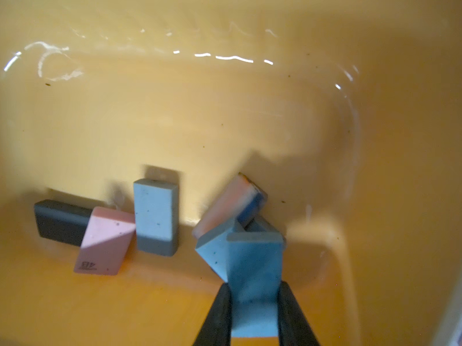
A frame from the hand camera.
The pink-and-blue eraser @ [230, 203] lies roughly 0.04 meters from the fingertips.
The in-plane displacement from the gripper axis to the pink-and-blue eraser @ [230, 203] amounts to 0.01 meters to the left and 0.03 meters up.
